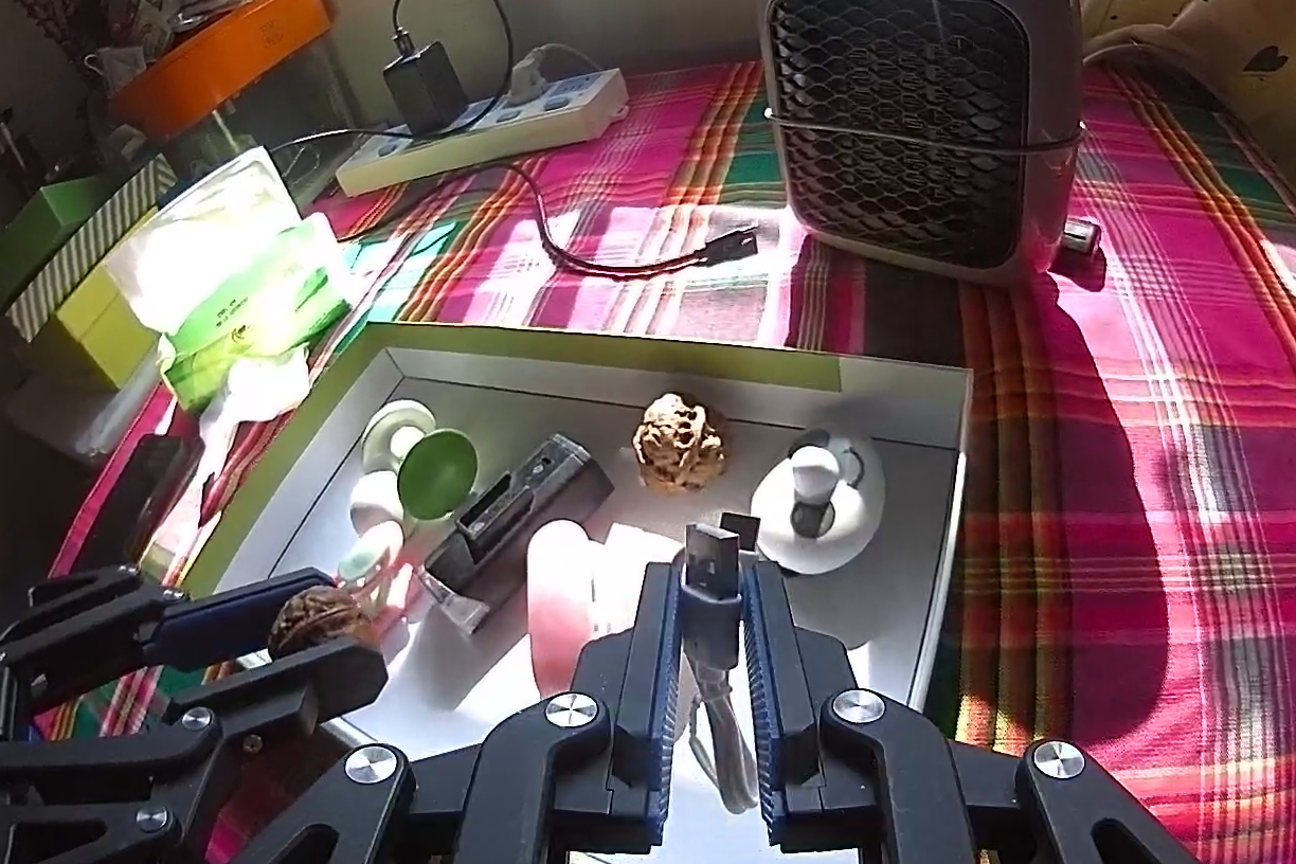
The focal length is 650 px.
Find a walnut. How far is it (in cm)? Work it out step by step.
Pixel: (682, 446)
Edge pixels: (678, 394), (678, 491)
Apparent size = 491 − 394 = 97 px
Physical size ≈ 2.9 cm
Depth = focal length × physical size / apparent size = 650 × 2.9 / 97 = 19.4 cm
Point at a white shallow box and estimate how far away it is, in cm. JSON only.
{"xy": [510, 389], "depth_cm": 25.0}
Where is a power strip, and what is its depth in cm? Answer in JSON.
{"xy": [576, 111], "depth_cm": 39.1}
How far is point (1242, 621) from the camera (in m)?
0.129
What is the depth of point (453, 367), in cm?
25.3
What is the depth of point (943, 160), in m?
0.195
